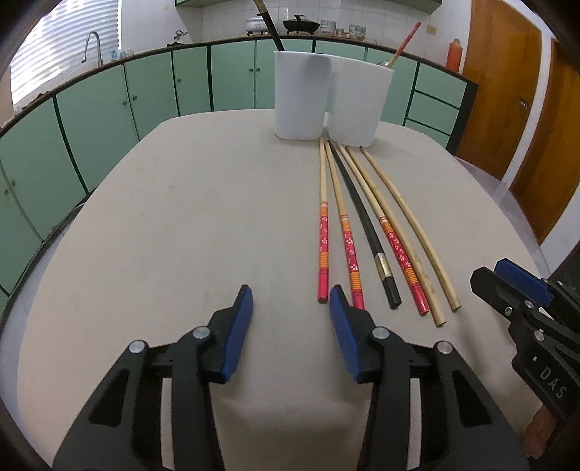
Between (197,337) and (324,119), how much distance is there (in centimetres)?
32.3

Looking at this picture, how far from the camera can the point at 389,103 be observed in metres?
1.258

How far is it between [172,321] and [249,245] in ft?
0.240

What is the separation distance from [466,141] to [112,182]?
2530 millimetres

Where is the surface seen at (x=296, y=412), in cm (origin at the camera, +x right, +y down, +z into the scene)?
(0.2, 8.4, 8.4)

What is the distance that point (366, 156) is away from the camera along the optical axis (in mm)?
261

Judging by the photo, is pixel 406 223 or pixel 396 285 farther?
pixel 406 223

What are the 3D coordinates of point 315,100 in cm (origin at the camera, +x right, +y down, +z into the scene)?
(3.0, -16.9, 23.8)

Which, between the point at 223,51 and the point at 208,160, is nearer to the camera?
the point at 208,160

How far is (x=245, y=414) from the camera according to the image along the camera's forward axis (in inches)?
3.18

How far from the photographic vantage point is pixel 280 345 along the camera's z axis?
10.8 centimetres

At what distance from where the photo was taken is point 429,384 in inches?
2.10

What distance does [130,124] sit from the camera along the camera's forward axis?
39.72 inches

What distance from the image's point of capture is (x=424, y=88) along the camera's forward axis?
1.060 m

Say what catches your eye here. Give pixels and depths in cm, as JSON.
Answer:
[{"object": "red-patterned chopstick", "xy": [349, 253], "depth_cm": 14.6}]

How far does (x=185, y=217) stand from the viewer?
17.0 centimetres

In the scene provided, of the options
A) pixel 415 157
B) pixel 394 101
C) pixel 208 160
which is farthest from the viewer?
pixel 394 101

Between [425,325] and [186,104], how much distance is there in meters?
1.996
